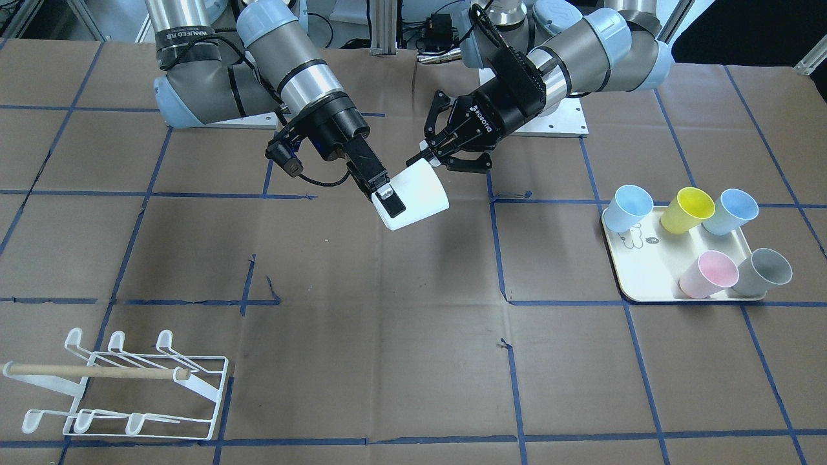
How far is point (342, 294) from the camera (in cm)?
85.9
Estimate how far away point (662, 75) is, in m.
0.70
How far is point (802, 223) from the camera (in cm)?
99.0
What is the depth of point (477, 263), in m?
0.91
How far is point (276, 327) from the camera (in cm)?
82.6
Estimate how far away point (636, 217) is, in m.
0.91
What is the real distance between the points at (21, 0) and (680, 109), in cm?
305.7
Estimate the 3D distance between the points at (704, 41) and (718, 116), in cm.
144.3
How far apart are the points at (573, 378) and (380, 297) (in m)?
0.38
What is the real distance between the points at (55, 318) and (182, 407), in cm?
30.0
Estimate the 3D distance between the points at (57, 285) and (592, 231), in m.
1.05
